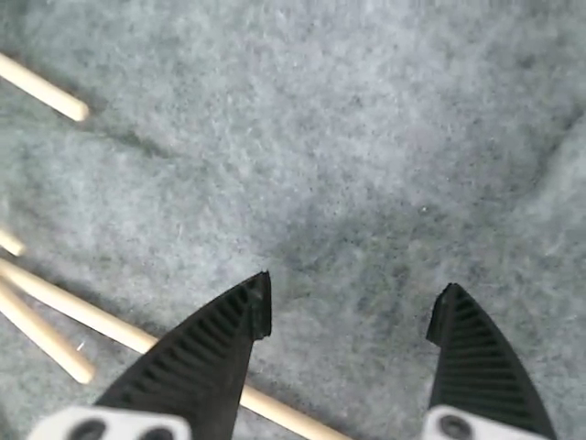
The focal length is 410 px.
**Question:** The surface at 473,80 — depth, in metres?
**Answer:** 0.125 m, roughly.

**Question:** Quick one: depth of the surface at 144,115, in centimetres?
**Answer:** 12.7 cm or so.

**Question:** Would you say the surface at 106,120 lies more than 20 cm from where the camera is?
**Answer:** No

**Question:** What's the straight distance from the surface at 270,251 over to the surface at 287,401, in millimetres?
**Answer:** 49 mm

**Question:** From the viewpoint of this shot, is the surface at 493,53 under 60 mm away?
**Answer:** No

